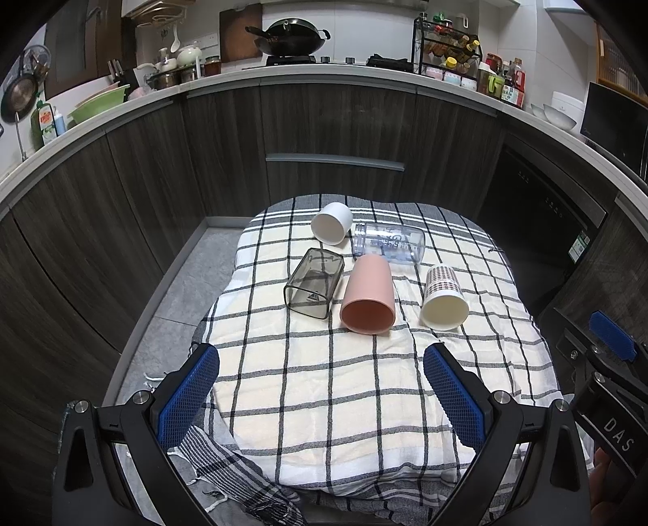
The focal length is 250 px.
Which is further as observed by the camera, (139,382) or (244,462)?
(139,382)

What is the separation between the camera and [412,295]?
1.277 ft

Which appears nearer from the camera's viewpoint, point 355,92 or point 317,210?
point 317,210

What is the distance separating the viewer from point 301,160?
3.170 ft

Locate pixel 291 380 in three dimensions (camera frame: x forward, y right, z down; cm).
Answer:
(29.1, -3.7, 13.3)

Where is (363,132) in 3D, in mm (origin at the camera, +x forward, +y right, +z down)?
(846, 166, -556)

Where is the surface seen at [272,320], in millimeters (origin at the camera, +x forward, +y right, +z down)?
(352, -70, 67)

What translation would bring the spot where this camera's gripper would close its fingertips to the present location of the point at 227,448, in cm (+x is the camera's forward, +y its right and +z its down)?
(6.7, -9.6, 14.5)

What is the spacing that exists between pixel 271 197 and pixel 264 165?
16.8cm

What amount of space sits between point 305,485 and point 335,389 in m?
0.128

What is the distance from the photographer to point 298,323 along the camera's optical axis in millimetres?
351

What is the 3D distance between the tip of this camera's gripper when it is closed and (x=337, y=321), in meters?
0.228

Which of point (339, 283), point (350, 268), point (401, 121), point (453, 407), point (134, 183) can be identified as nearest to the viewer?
point (453, 407)

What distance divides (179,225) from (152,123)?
0.498 metres

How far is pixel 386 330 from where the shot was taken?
328 millimetres

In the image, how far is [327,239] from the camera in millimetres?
468

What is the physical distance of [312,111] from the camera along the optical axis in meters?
0.805

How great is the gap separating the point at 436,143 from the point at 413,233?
696 mm

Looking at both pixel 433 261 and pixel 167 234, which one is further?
pixel 167 234

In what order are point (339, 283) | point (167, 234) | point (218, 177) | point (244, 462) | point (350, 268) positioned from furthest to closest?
1. point (218, 177)
2. point (167, 234)
3. point (350, 268)
4. point (339, 283)
5. point (244, 462)

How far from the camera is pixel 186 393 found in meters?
0.074

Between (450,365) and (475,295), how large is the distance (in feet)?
1.247

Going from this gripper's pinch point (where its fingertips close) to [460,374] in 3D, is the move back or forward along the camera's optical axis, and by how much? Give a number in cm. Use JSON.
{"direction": "back", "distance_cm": 5.1}

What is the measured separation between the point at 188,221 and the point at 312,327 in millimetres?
1027

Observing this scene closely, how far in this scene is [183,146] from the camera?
890mm

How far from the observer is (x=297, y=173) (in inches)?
39.96

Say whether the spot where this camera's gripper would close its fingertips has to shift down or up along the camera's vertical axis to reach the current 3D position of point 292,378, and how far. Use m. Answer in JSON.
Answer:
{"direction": "down", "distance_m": 0.095}
